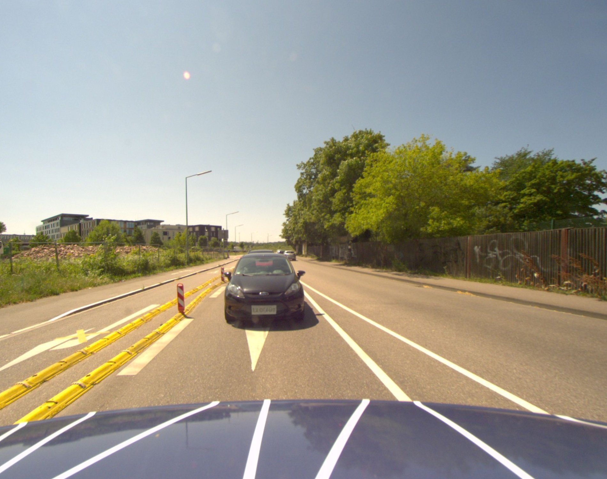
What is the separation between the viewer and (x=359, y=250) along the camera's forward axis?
26.8 m

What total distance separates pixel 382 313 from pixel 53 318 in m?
8.32

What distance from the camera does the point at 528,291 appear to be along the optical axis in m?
11.3

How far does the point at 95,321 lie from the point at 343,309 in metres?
6.42

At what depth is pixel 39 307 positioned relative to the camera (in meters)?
7.67

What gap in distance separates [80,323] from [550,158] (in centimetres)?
7295

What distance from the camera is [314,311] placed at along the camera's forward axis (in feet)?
25.0

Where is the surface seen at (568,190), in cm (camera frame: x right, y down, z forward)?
(4189, -770, 5318)

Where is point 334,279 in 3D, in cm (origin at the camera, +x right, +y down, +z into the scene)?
(164, 226, 1657)

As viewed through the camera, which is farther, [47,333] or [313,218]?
[313,218]

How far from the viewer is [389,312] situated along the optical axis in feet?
26.4

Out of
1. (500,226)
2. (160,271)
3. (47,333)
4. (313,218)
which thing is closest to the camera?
(47,333)

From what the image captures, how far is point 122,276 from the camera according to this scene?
48.4 feet

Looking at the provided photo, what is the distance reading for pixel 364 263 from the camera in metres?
25.8

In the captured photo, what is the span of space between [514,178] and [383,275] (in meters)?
55.3

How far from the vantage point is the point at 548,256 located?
11.1 metres

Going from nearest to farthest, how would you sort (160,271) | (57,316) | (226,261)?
(57,316) < (160,271) < (226,261)

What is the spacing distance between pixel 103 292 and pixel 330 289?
29.9 feet

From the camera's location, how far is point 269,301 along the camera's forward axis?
548cm

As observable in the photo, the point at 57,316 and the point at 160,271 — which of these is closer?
the point at 57,316

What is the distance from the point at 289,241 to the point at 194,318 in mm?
64797

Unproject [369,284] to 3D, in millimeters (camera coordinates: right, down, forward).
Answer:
(3086, 2202, 14494)

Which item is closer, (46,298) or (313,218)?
(46,298)
